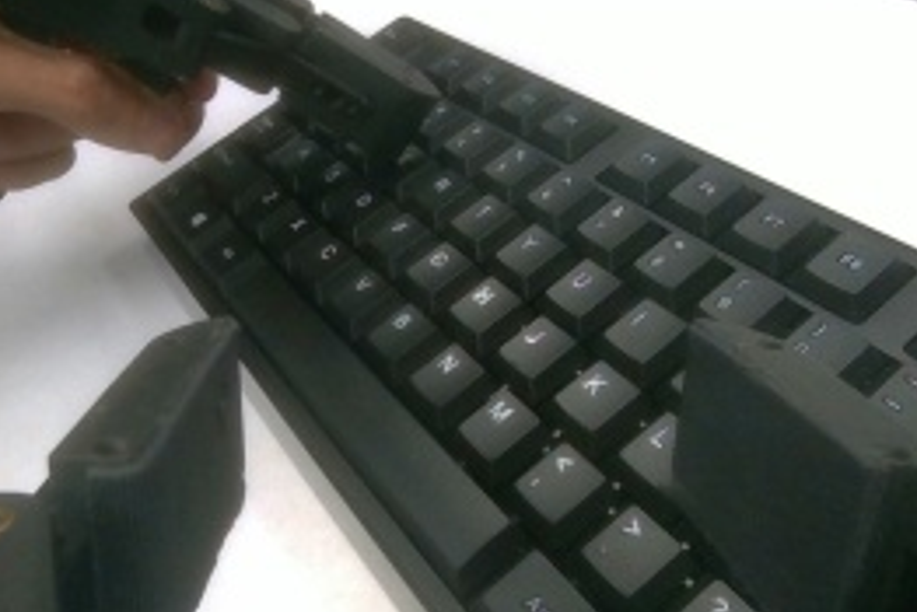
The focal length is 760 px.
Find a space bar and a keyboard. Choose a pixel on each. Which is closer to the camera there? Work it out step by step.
Space bar: pixel (460, 529), depth ≈ 15.1 cm
Keyboard: pixel (467, 295), depth ≈ 18.8 cm
Depths: 15.1 < 18.8
Closer to the camera: space bar
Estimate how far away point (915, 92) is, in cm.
21.8
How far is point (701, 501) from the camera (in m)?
0.093
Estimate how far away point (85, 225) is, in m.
0.296
